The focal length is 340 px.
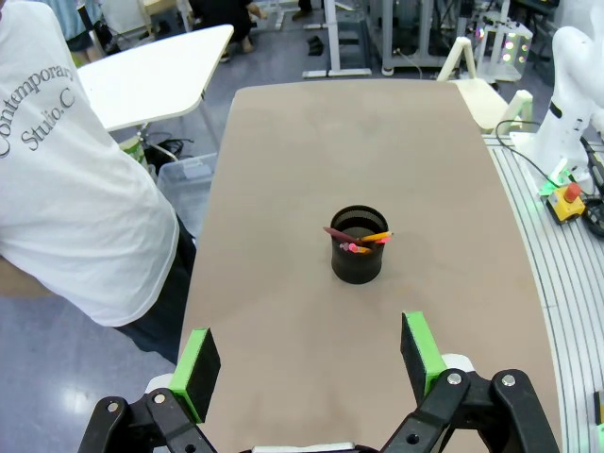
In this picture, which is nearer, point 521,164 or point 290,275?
point 290,275

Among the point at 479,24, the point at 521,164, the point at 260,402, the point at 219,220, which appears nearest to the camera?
the point at 260,402

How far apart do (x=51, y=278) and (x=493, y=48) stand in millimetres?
2869

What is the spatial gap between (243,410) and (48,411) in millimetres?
1677

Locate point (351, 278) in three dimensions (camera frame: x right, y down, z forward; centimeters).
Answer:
(7.3, 6.9, 52.4)

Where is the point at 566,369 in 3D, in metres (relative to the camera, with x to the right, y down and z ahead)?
(0.542, 0.279, 0.518)

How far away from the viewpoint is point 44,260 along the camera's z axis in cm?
44.4

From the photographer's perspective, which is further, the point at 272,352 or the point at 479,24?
the point at 479,24

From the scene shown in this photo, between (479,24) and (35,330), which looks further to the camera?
(479,24)

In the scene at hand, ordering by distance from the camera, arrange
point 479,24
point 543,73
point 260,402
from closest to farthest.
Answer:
point 260,402 → point 479,24 → point 543,73

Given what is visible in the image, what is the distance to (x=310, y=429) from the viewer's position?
42.5cm

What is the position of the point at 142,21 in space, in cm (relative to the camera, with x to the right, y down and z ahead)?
(-211.9, -278.3, 350.6)

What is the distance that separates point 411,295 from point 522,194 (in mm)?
502

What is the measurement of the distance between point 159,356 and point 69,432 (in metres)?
0.703

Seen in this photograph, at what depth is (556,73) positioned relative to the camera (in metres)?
0.606

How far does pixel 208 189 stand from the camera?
6.181ft

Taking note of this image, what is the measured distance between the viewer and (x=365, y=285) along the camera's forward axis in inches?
21.13

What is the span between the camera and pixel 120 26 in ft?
11.535

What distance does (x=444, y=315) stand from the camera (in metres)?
0.493

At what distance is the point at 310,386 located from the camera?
0.460m

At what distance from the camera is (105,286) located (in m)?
0.551

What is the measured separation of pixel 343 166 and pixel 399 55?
2.069m

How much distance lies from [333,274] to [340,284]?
0.021m
